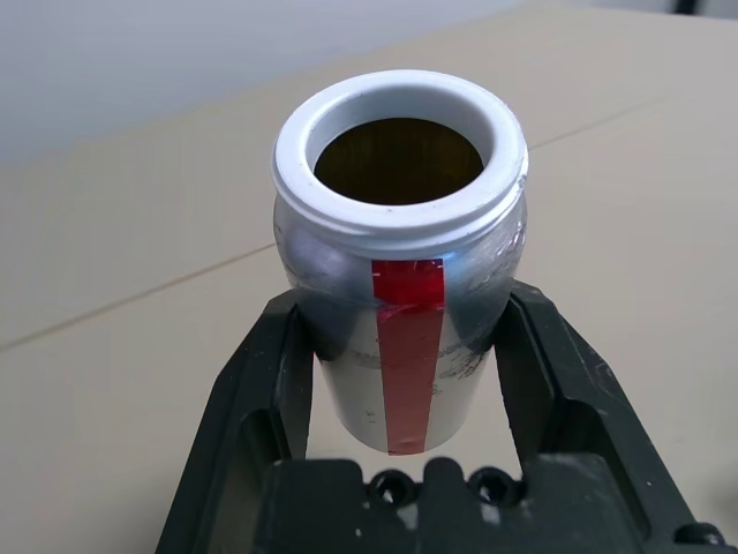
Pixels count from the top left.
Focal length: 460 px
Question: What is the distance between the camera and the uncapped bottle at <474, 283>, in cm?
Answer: 7.9 cm

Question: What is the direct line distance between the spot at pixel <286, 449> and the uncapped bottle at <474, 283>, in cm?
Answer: 4.6 cm

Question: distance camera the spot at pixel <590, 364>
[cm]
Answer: 8.2 cm

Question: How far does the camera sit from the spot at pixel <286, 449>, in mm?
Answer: 84 mm

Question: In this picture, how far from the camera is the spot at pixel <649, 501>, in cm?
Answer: 6.1 cm

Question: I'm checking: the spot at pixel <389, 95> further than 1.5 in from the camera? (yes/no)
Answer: yes

